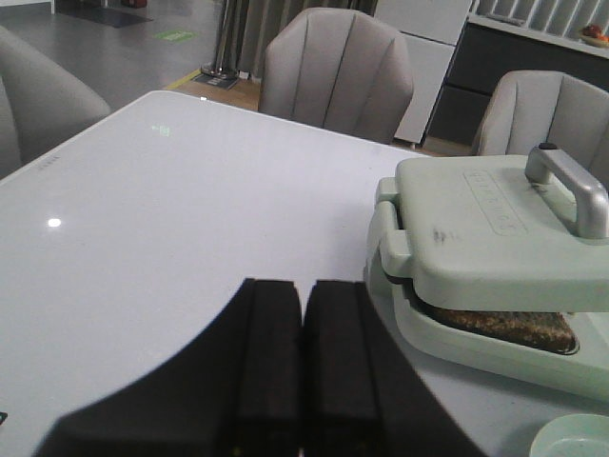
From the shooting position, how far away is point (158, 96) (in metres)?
0.87

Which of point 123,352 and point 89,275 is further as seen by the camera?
point 89,275

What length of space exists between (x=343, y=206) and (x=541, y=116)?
3.160 ft

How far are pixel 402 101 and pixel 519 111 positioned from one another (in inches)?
13.23

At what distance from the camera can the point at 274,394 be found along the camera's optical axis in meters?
0.08

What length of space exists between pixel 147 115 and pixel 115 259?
39.8 cm

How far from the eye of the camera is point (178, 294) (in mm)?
416

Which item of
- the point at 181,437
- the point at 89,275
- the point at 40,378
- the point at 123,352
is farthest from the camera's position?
the point at 89,275

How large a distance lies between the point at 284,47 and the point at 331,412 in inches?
59.70

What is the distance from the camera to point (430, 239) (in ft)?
1.28

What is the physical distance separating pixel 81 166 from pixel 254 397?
576mm

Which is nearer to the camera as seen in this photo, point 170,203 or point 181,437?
point 181,437

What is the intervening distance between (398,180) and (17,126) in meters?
0.53

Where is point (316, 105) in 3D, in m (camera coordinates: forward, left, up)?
(1.615, -0.038, 0.353)

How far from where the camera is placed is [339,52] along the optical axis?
1568 mm

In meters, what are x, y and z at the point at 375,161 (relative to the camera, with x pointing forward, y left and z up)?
(0.830, -0.125, 0.082)

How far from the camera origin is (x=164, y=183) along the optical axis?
58.9cm

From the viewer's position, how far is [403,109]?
1.47m

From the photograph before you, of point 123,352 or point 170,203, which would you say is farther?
point 170,203

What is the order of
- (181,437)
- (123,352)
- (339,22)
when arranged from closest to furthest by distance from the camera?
(181,437), (123,352), (339,22)

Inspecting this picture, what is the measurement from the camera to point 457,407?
1.217ft

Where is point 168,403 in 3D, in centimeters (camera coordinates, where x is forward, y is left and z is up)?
(6.8, 2.0, -2.8)

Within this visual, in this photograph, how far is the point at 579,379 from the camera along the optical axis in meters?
0.37
